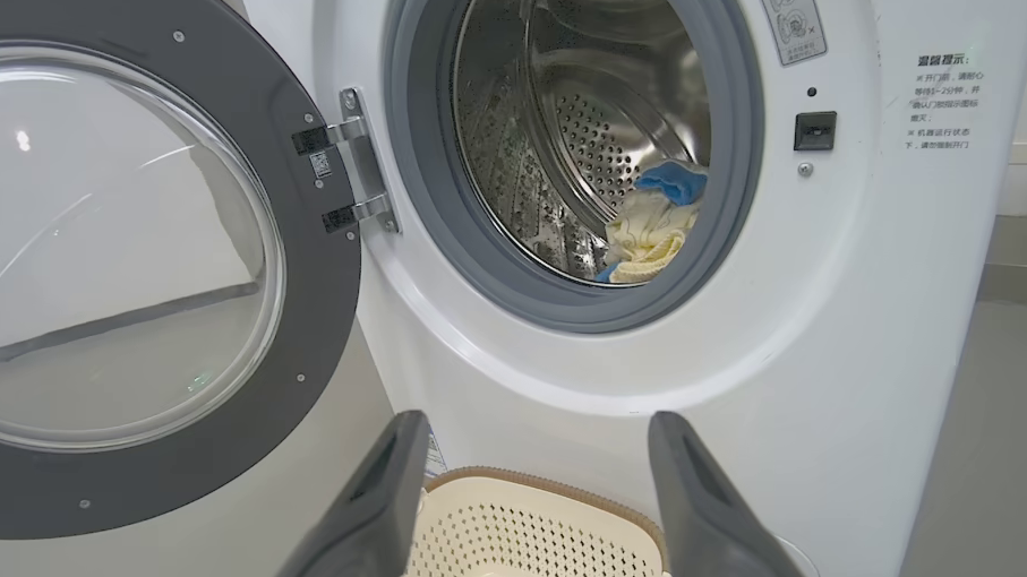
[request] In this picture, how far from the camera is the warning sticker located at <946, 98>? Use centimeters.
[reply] 26.5 cm
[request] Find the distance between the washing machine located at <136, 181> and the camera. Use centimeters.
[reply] 40.5 cm
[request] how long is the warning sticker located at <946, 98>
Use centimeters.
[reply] 4.6 cm
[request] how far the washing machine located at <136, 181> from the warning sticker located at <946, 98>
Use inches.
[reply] 20.1 in
